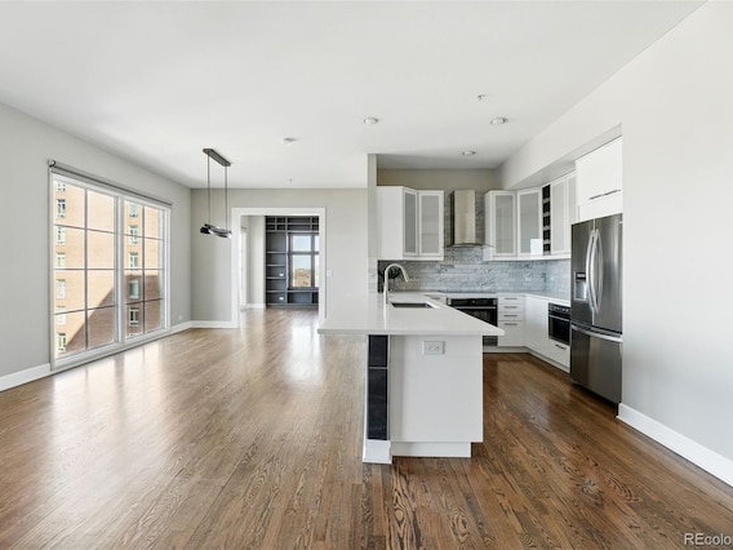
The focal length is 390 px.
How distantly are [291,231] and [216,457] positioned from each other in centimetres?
984

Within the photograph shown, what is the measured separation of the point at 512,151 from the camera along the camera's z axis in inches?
205

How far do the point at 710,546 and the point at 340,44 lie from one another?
130 inches

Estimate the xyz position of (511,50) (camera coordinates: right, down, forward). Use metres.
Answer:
(1.02, -1.57, 2.77)

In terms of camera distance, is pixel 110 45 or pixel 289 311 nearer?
pixel 110 45

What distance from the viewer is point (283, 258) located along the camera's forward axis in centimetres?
1183

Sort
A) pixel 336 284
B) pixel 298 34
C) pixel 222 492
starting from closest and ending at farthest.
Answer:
pixel 222 492, pixel 298 34, pixel 336 284

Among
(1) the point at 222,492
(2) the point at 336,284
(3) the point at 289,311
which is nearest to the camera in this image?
(1) the point at 222,492

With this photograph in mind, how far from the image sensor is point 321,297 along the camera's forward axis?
7497 millimetres

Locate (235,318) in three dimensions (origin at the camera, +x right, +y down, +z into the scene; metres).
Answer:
(-2.59, 0.86, 7.62)

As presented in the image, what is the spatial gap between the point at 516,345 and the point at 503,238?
1.50 m

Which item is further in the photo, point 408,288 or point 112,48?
point 408,288

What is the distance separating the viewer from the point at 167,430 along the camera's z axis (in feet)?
9.05

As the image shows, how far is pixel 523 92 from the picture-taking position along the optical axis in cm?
344

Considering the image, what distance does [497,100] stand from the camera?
3601mm

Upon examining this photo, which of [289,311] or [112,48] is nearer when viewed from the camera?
[112,48]

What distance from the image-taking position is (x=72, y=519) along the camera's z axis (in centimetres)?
176

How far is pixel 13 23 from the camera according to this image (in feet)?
7.87

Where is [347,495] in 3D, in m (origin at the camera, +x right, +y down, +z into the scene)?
(-0.10, 1.13, 1.99)

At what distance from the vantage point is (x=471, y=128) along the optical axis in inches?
170

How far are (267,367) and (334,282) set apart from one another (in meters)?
3.14

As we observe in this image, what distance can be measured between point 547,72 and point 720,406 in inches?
99.9

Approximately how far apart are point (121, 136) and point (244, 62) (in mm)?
2518
